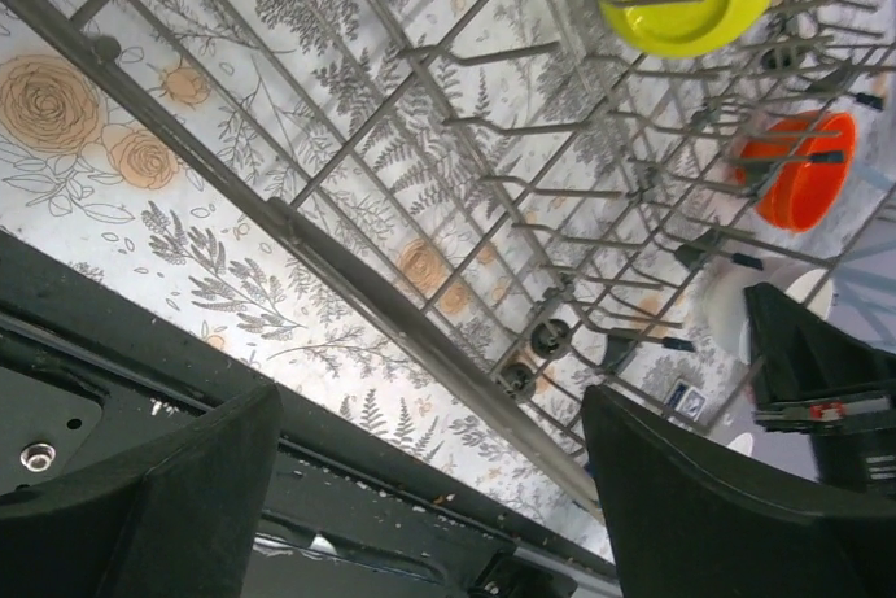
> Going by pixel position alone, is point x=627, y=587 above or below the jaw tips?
Below.
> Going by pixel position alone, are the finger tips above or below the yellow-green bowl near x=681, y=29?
Below.
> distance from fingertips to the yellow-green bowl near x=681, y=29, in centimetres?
27.6 cm.
